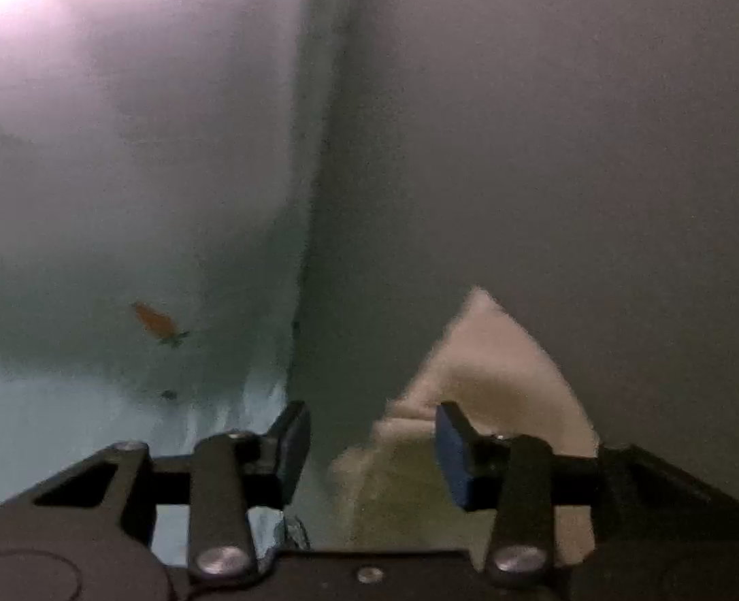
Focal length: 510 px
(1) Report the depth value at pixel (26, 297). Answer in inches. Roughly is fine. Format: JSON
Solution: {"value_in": 16}
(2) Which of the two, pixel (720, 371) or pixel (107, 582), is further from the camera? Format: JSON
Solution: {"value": "pixel (720, 371)"}
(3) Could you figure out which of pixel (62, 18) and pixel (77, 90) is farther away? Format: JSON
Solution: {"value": "pixel (77, 90)"}
